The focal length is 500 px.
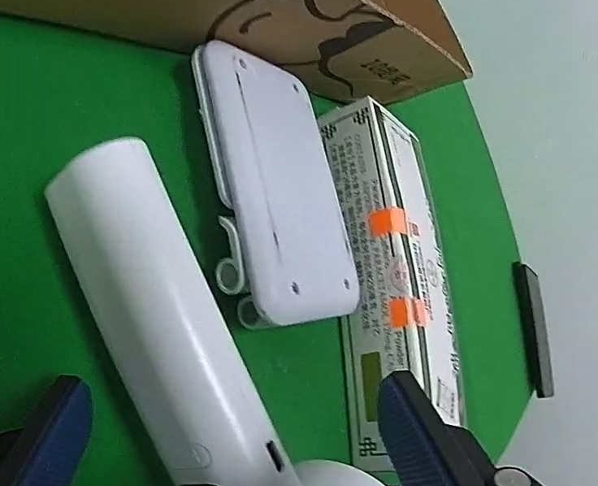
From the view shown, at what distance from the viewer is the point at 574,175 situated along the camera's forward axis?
723 millimetres

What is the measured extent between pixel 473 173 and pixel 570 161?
0.23m

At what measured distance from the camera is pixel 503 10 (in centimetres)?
77.5

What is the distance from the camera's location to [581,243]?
0.72 m

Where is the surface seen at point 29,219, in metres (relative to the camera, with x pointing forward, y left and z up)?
(0.150, 0.089, 0.008)

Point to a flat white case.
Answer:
(275, 189)

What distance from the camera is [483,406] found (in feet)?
1.46

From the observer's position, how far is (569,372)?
0.72 metres

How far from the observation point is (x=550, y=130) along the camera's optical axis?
0.74 meters

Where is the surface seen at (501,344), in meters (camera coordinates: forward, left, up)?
(0.553, -0.243, -0.118)

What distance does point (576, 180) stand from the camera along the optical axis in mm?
720

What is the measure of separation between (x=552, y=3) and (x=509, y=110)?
0.22 m

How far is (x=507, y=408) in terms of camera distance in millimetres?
516

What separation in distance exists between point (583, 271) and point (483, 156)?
0.818 feet

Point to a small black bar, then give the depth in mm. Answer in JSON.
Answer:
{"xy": [534, 327], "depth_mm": 630}
